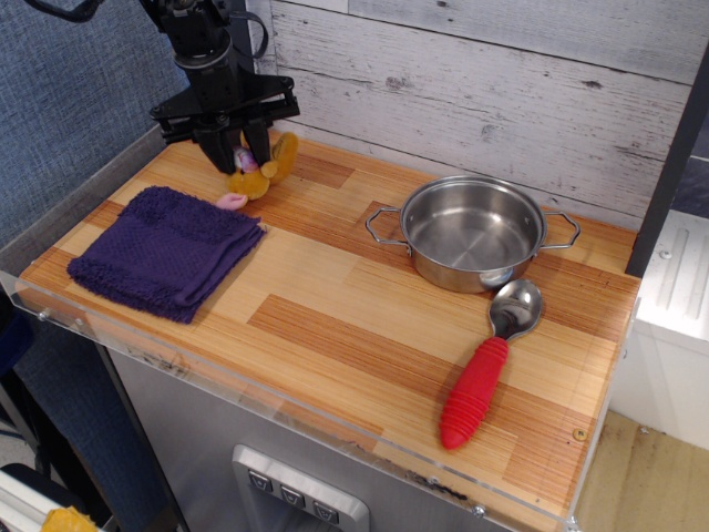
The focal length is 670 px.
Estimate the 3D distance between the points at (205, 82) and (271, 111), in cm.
5.6
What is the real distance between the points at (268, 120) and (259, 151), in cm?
2.6
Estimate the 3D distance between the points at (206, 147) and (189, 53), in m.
0.082
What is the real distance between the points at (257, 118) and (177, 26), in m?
0.089
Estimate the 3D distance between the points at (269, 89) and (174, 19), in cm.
8.6
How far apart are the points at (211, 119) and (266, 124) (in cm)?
4.1
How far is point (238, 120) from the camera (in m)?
0.486
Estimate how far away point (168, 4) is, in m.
0.404
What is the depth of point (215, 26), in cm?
41.8
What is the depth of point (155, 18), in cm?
40.9
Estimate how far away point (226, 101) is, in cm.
46.1
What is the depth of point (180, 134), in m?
0.488
